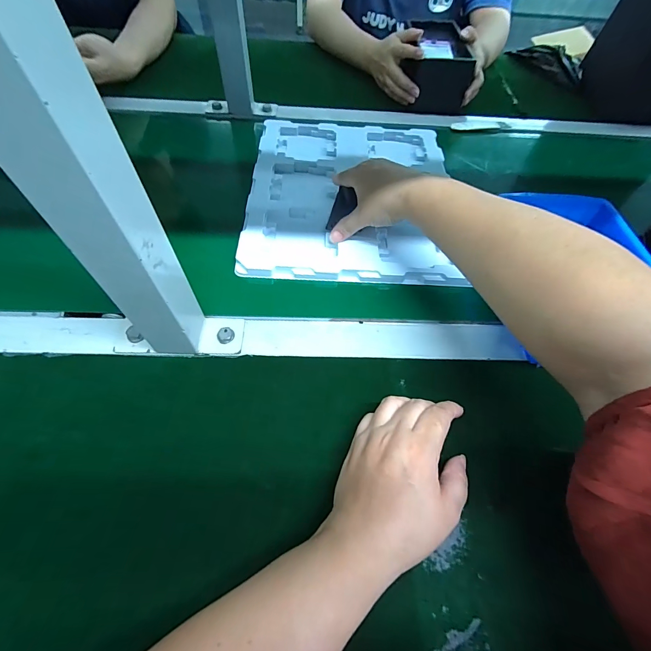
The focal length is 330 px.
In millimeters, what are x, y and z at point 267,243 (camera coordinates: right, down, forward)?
(-69, -97, 388)

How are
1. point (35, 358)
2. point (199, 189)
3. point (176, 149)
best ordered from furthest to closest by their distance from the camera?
point (199, 189) → point (176, 149) → point (35, 358)

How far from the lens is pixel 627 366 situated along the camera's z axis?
6.56 inches

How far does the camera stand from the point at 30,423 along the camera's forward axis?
27.3cm

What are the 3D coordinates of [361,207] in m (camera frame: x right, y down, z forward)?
(0.038, -0.126, 0.349)

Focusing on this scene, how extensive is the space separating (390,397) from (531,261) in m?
0.140

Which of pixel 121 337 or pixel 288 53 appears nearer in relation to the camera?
pixel 121 337

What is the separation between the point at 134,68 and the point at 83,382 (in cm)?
59.2

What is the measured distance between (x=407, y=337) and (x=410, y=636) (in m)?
0.225

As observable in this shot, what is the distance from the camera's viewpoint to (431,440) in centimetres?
22.3

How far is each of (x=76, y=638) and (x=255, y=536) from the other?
0.119 m

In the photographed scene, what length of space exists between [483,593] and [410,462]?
111 millimetres

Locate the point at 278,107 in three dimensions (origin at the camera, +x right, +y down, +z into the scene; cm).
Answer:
(-8.4, -38.4, 57.7)

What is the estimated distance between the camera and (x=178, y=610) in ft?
0.700

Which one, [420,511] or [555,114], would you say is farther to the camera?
[555,114]

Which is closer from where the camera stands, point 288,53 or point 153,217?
point 153,217

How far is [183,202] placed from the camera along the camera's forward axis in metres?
1.140

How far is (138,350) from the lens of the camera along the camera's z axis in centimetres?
31.2

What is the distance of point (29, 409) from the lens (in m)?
0.278

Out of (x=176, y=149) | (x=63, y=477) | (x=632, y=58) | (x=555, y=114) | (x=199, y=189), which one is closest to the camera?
(x=63, y=477)

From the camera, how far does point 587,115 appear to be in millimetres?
682

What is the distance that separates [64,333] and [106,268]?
157mm

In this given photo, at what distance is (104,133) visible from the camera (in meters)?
0.166
